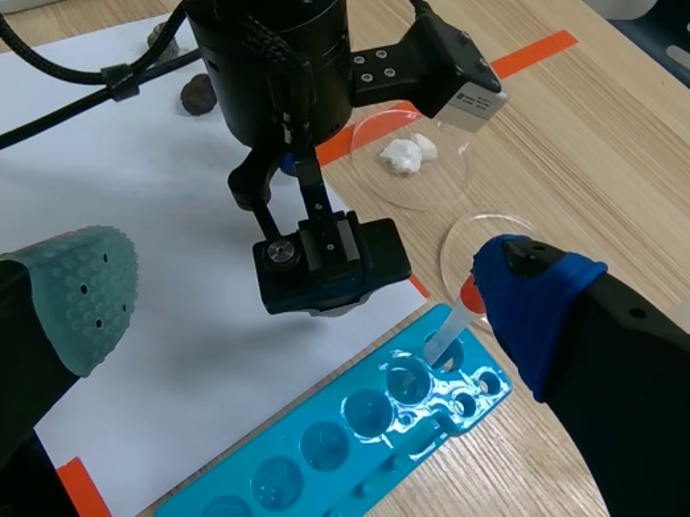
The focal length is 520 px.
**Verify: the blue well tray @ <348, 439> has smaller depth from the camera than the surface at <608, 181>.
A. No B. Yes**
B.

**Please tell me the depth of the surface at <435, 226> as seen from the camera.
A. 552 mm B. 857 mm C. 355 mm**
C.

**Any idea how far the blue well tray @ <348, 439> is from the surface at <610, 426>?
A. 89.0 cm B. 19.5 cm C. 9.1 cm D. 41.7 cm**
B.

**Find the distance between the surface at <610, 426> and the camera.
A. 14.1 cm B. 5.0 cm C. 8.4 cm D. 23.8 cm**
C.

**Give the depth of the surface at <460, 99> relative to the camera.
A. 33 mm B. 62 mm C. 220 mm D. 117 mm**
C.

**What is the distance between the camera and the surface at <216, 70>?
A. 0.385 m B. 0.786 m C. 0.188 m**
C.

